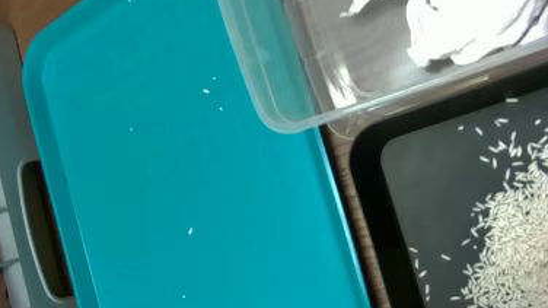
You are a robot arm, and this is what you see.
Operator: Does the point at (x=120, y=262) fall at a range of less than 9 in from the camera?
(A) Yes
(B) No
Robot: (B) No
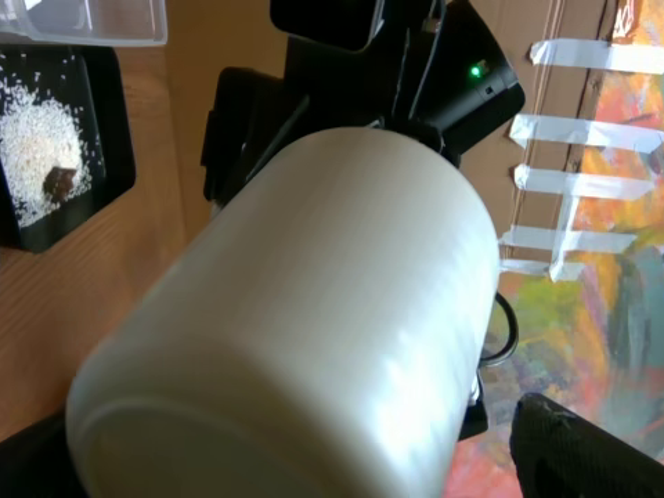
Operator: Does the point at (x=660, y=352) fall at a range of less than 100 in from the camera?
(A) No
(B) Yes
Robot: (B) Yes
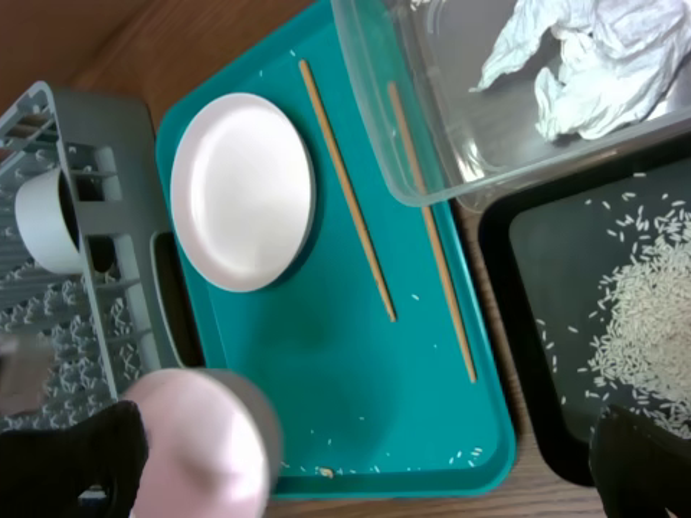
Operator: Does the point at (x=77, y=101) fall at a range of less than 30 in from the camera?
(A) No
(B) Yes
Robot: (B) Yes
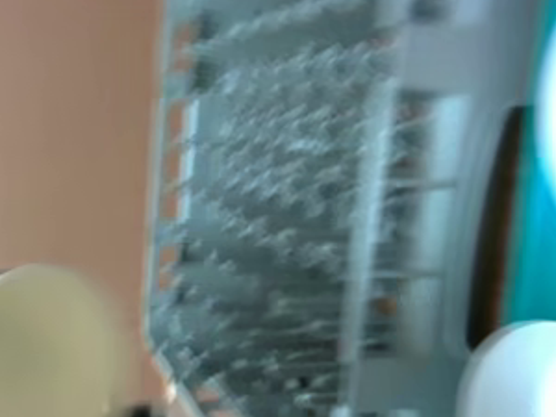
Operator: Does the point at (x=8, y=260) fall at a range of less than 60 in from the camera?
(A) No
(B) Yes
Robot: (B) Yes
